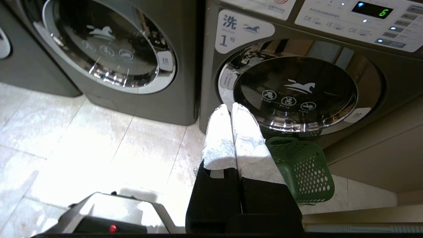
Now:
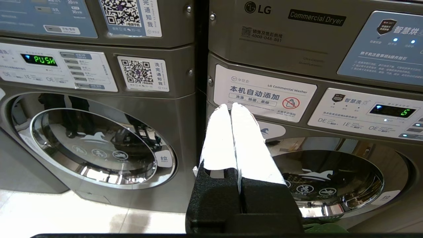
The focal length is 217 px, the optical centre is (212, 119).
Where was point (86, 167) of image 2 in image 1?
[95, 66]
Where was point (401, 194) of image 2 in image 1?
[372, 111]
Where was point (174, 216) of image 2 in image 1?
[173, 127]
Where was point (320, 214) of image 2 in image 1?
[299, 128]
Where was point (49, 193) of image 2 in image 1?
[63, 96]
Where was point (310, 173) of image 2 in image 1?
[295, 84]
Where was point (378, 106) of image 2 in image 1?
[360, 4]
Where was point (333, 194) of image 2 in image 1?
[313, 109]
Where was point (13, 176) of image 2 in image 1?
[30, 73]
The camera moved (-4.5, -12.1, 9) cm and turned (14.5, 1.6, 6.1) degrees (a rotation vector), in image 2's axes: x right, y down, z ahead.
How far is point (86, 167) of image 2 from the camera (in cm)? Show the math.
Match in image 1: (95, 66)
Lens distortion: small
Without the rotation = (95, 66) rotated by (-14.5, -1.6, -6.1) degrees = (88, 134)
Shift in y = 134 − 167 = -33 px
Pixels from centre = 134 − 119 = 15 px
Depth = (focal length × move down − pixels from centre × move ahead) / shift = (217 × (-12.1) − 15 × 9) / (-33) = (-2625.7 − 135) / (-33) = -2760.7 / (-33) = 83.7 cm
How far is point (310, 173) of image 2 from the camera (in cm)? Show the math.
Match in image 1: (295, 84)
Lens distortion: small
Without the rotation = (295, 84) rotated by (-14.5, -1.6, -6.1) degrees = (286, 131)
Shift in y = 131 − 173 = -42 px
Pixels from centre = 131 − 119 = 12 px
Depth = (focal length × move down − pixels from centre × move ahead) / shift = (217 × (-12.1) − 12 × 9) / (-42) = (-2625.7 − 108) / (-42) = -2733.7 / (-42) = 65.1 cm
